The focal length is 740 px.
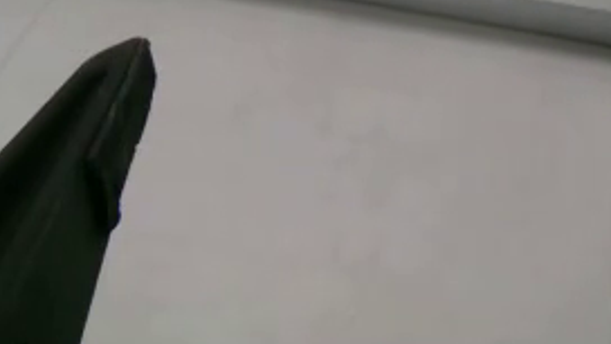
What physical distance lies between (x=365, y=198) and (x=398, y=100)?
0.141 metres

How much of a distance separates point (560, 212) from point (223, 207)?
36.1cm

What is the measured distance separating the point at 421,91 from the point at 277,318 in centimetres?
32.2

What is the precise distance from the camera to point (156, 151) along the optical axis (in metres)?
0.844

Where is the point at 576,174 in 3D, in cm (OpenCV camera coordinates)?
(30.4, 0.4, 79.9)

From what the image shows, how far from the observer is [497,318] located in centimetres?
71.5

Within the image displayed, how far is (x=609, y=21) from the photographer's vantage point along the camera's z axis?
86.6 cm

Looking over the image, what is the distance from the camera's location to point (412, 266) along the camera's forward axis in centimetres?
74.9

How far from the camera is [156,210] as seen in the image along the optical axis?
2.619 ft

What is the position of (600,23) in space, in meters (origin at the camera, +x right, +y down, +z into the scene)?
(0.370, -0.184, 0.874)

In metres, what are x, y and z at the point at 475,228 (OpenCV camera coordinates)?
(0.180, 0.060, 0.769)

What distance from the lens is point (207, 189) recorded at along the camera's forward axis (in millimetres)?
810

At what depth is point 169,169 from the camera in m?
0.826

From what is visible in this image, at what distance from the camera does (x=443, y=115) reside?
2.784 ft

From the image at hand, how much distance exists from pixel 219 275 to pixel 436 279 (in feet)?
0.713

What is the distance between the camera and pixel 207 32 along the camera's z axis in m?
0.933

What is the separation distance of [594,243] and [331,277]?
278 millimetres

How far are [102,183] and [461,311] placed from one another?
65.9 centimetres
